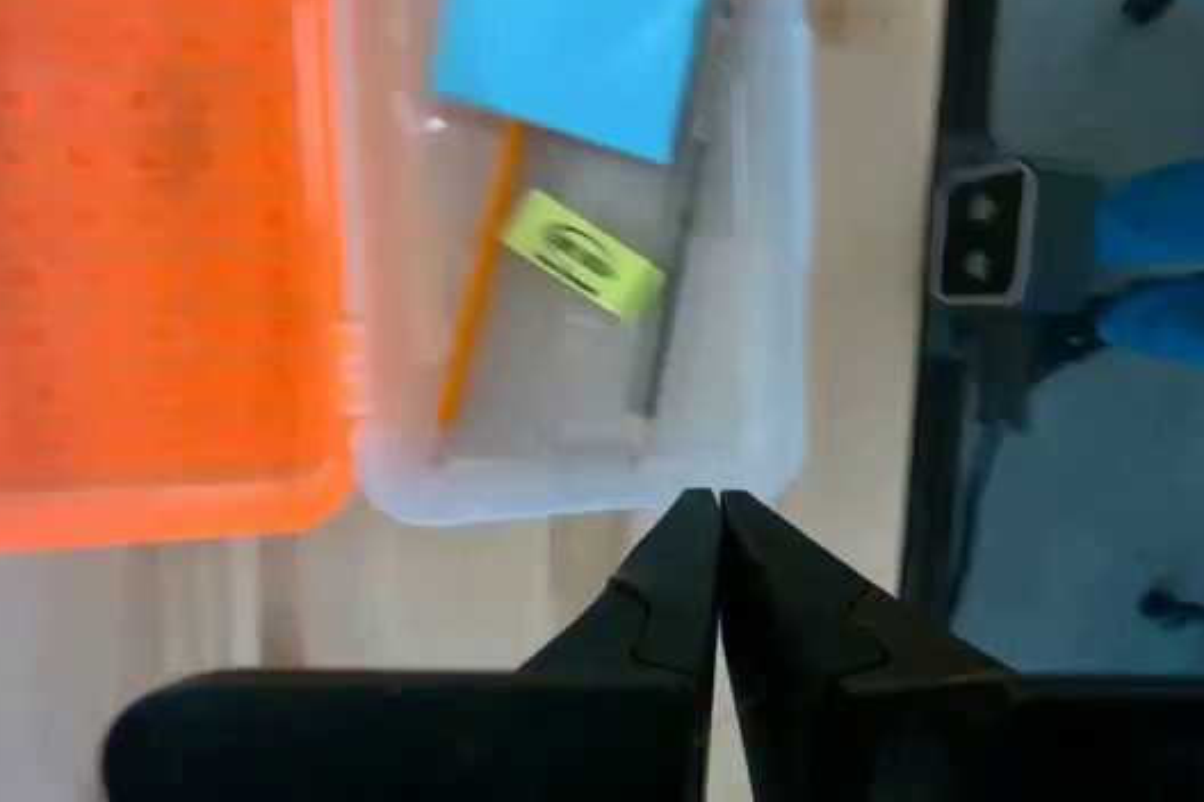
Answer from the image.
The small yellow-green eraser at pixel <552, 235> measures 20 mm across.
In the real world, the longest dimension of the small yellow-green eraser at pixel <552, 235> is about 51 mm.
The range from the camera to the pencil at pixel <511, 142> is 230 mm.
